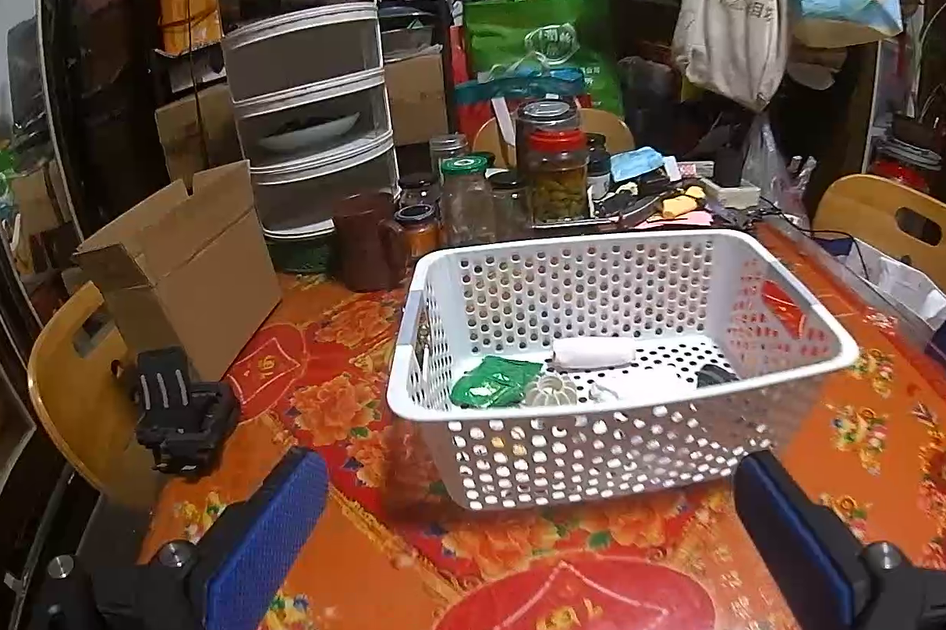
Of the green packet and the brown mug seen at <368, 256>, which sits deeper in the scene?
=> the brown mug
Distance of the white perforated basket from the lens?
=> about 470 mm
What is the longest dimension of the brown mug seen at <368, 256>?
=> about 130 mm
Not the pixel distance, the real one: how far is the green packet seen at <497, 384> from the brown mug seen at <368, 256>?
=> about 276 mm
